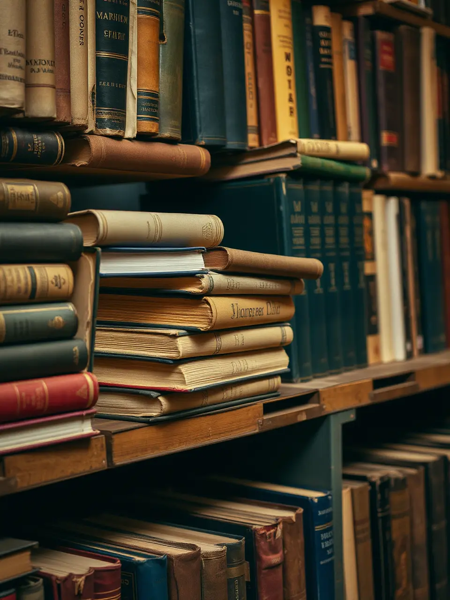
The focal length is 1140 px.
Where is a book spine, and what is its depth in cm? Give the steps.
Position in the image: (317, 284)
Endpoints: (312, 179), (319, 375)
Size in pixels = sqrt((319 - 312)^2 + (375 - 179)^2) = 196 px
True size ≈ 26.4 cm
Depth = focal length * true size / size in pixels = 1140 * 26.4 / 196 = 153.6 cm
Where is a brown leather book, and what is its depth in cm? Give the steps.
Position in the image: (135, 156)
Endpoints: (66, 151), (210, 162)
Size in pixels = sqrt((210 - 66)^2 + (162 - 151)^2) = 144 px
True size ≈ 16.2 cm
Depth = focal length * true size / size in pixels = 1140 * 16.2 / 144 = 128.2 cm
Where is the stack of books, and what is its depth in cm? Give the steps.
Position in the image: (186, 312)
Endpoints: (68, 221), (287, 361)
Size in pixels = sqrt((287 - 68)^2 + (361 - 221)^2) = 260 px
True size ≈ 28.7 cm
Depth = focal length * true size / size in pixels = 1140 * 28.7 / 260 = 125.8 cm
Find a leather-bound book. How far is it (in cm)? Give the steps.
Position in the image: (409, 94)
Endpoints: (407, 25), (412, 173)
Size in pixels = sqrt((412 - 407)^2 + (173 - 25)^2) = 148 px
True size ≈ 23.0 cm
Depth = focal length * true size / size in pixels = 1140 * 23.0 / 148 = 177.2 cm
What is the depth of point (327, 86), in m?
1.599
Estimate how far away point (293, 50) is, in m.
1.542
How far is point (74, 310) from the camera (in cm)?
112.8
